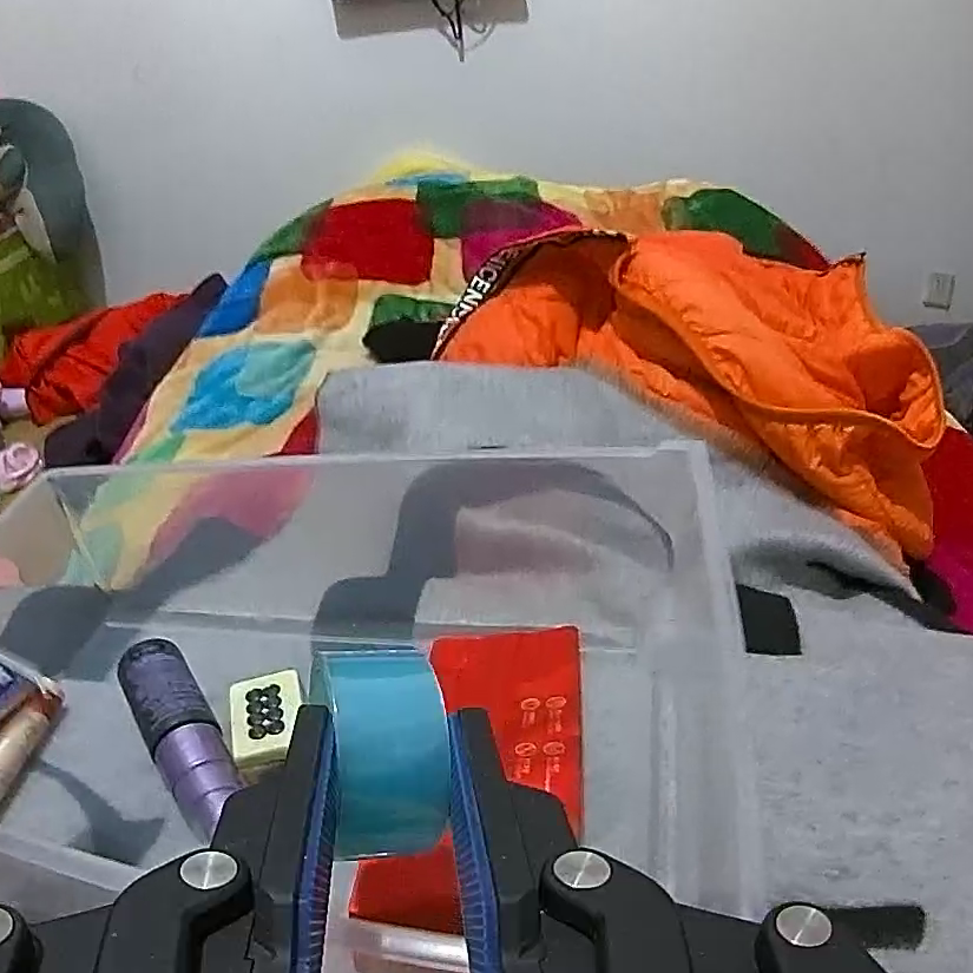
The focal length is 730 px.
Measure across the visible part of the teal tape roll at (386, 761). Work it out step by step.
True size ≈ 3.7 cm
Edge pixels: (368, 646), (403, 855)
Size in the image = √((403 - 368)² + (855 - 646)²) = 212 px
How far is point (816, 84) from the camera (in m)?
1.150
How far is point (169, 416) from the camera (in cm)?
69.1
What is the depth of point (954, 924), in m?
0.135
